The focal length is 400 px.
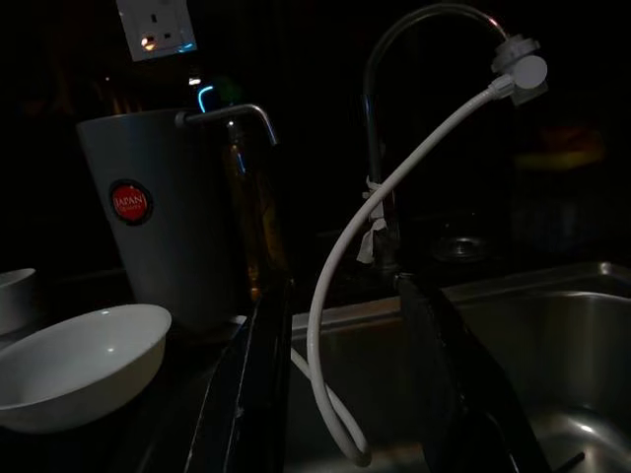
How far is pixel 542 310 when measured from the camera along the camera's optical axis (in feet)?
1.474

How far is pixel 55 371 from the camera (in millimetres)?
372

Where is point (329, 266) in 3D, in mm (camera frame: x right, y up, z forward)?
(12, -34, 368)

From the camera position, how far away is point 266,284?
50.1cm

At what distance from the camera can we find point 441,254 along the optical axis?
52.6 cm

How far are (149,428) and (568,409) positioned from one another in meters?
0.460

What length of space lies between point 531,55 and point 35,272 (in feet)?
1.953

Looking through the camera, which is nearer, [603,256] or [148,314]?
[148,314]

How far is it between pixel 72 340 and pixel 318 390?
0.260 meters

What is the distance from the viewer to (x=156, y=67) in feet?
1.624

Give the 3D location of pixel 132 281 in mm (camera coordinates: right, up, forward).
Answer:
(-202, -57, 436)

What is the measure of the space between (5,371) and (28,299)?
15.6cm

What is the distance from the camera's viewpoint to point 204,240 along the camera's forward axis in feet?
1.404

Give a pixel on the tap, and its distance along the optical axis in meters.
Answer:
(372, 120), 0.462 meters

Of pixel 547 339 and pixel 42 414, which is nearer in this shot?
pixel 42 414

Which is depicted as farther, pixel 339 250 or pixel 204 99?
pixel 204 99

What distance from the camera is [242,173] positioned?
0.457 metres

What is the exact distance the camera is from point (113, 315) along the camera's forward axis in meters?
0.416
